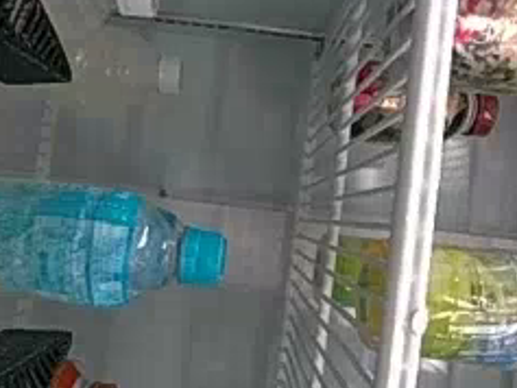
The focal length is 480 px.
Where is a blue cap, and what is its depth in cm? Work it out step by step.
Pixel: (203, 251)
Endpoints: (200, 283), (205, 229)
Apparent size = sqrt((205 - 200)^2 + (283 - 229)^2) = 54 px
Actual size: about 2.9 cm
Distance = focal length * actual size / apparent size = 480 * 2.9 / 54 = 25.8 cm
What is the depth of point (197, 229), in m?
0.255
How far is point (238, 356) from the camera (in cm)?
53.2
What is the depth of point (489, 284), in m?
0.209
